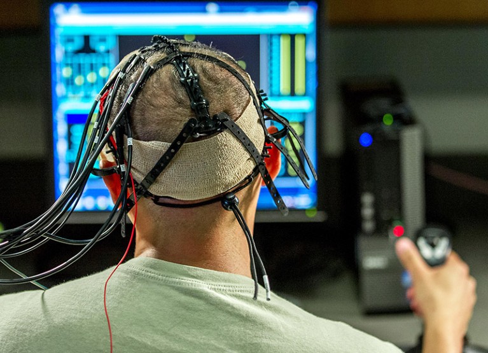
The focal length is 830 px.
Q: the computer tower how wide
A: ~11 cm
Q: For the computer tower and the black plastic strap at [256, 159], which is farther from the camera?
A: The computer tower
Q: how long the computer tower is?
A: ~36 cm
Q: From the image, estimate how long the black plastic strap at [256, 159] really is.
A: ~12 cm
